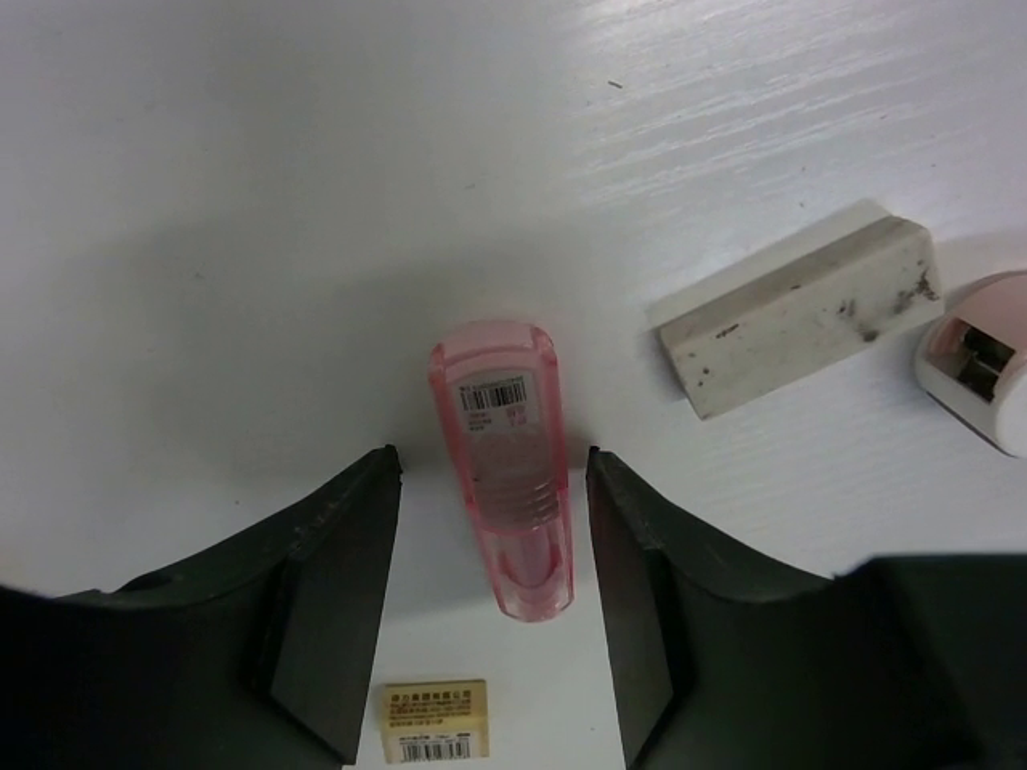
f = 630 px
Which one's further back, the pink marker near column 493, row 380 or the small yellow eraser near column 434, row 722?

The small yellow eraser.

